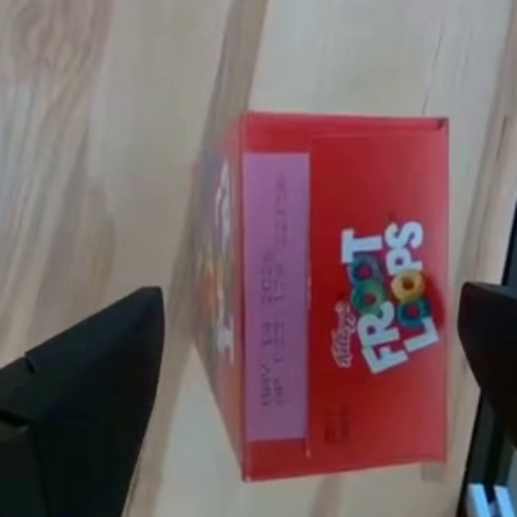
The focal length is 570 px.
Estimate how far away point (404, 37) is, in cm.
24.5
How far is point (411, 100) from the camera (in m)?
0.25
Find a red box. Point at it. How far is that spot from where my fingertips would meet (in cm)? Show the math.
Where the fingertips would meet: at (311, 313), depth ≈ 11.0 cm
Red box: at (321, 241), depth ≈ 10.8 cm
Ahead = object depth − fingertip depth = 10.8 − 11.0 = -0.2 cm
Right of the fingertips ≈ 0.2 cm
Down from the fingertips ≈ -1.4 cm
Straight-line distance = √(ahead² + right² + down²) = √((-0.2)² + 0.2² + (-1.4)²) = 1.4 cm
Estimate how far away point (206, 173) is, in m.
0.23
